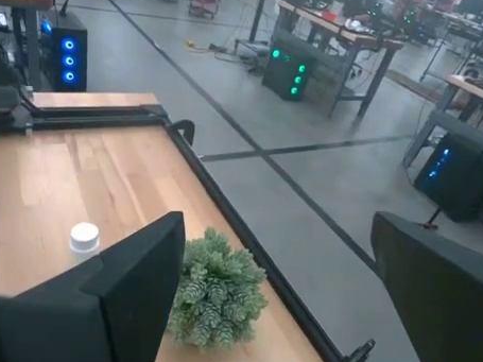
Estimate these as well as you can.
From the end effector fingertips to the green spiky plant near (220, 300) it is 31.1 cm.
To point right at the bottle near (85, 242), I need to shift 22.7 cm left and 20.6 cm down.
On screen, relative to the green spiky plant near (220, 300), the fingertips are higher.
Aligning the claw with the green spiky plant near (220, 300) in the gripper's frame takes 3.2 cm left and 21.9 cm down.
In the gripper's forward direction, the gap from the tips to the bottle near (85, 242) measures 32.0 cm.
